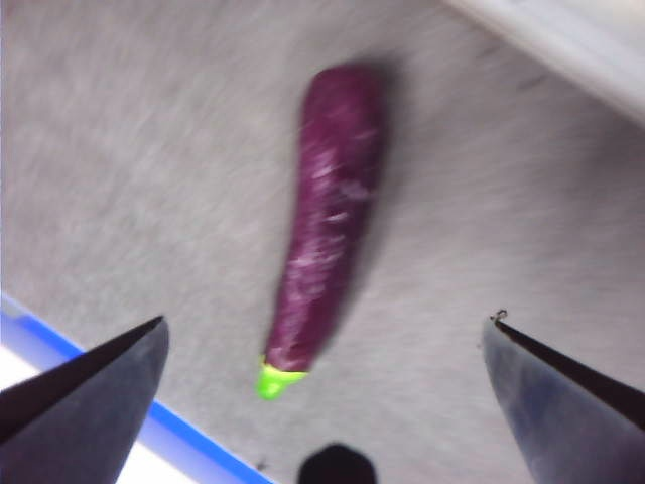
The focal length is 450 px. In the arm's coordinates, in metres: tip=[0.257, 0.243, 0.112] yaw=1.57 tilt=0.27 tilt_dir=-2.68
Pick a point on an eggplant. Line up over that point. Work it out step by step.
Eggplant: at (328, 227)
Where the gripper would land: (350, 274)
Error right in the image ≈ -0.009 m
Error up in the image ≈ 0.024 m
Image right, in the arm's axes = (cos(yaw), sin(yaw)) = (cos(1.57), sin(1.57)) = (0.001, 1.000)
Image up, in the arm's axes = (-sin(yaw), cos(yaw)) = (-1.000, 0.001)
Move = error right × image right + error up × image up = -0.009 × (0.001, 1.000) + 0.024 × (-1.000, 0.001) = (-0.024, -0.009) m
New position = tip + move = (0.257, 0.243) + (-0.024, -0.009) = (0.233, 0.234) m
Length of the move = √((-0.024)² + (-0.009)²) = 0.026 m
Lined up to begin with (within 0.02 m)? 0.026 ≥ 0.02, so no
